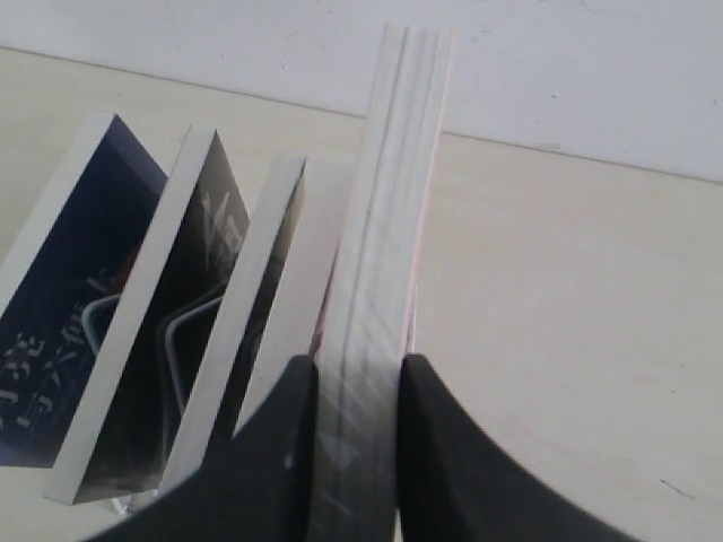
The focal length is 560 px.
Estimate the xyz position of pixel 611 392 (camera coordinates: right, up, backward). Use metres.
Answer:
(0.173, -0.099, -0.385)

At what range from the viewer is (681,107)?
0.38 metres

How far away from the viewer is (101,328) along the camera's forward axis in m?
0.24

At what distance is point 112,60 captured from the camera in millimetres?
495

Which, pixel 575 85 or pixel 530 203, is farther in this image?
pixel 530 203

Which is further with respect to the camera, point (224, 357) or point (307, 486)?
point (224, 357)

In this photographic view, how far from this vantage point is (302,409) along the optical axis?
3.41 inches

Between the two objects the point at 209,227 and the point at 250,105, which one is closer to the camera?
the point at 209,227

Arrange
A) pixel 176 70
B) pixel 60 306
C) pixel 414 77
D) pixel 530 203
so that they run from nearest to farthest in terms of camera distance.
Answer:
pixel 414 77 < pixel 60 306 < pixel 530 203 < pixel 176 70

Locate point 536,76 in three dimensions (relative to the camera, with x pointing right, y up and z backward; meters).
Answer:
(0.120, 0.117, -0.382)

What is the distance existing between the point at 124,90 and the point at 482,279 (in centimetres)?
35.0

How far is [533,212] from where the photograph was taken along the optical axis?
1.436 feet

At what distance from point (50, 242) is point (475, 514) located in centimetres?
20.8

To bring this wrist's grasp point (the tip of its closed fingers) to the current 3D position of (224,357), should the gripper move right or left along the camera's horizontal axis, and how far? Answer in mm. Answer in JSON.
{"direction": "left", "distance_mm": 46}

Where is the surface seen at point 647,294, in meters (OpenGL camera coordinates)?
(0.210, -0.034, -0.410)

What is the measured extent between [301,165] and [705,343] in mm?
332

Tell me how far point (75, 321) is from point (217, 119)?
280 mm

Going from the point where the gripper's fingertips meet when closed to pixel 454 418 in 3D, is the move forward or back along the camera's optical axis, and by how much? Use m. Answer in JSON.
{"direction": "back", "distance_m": 0.037}

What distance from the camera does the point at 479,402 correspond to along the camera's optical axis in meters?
0.39

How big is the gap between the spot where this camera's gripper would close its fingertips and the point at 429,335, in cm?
29.1

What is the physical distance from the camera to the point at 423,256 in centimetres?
42.8

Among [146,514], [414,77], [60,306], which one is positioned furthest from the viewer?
[60,306]

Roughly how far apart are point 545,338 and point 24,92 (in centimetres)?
48.7

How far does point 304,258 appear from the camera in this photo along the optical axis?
0.676 ft

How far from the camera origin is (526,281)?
0.42 metres

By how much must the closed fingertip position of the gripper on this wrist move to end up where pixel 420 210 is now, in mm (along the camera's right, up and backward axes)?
(13, 39, 11)

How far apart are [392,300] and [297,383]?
23 millimetres
